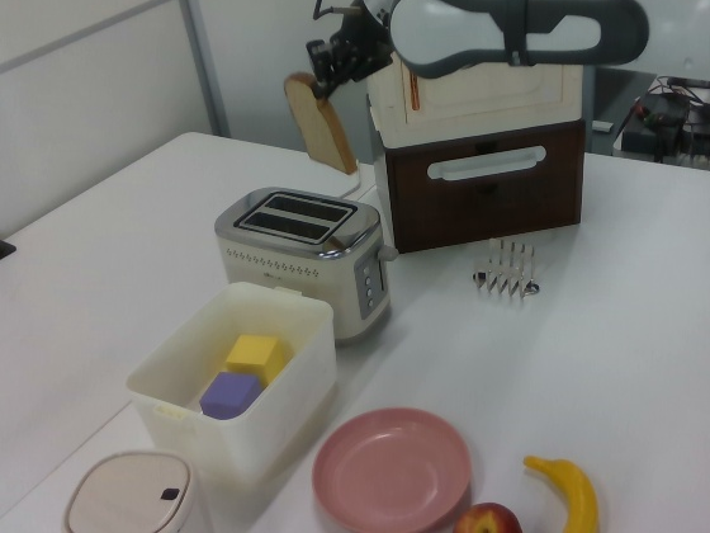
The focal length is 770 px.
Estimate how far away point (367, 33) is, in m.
0.909
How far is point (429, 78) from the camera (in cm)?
77.6
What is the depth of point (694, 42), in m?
0.649
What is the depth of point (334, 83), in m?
1.026
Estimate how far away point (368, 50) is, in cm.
92.6
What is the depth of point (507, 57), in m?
0.713
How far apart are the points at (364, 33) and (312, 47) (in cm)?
7.3
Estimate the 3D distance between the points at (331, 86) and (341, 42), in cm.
10.4
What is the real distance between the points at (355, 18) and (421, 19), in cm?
19.7
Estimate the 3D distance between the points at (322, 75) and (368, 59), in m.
0.062
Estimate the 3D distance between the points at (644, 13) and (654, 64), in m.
0.047
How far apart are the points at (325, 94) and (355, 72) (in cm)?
6.4
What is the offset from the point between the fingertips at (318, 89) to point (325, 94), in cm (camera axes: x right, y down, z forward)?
0.9, 0.7, -0.3
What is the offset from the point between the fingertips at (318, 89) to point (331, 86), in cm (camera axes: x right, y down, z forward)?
1.9, -0.1, -1.5
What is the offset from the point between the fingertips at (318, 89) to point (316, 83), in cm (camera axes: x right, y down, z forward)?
0.0, -0.4, -2.6
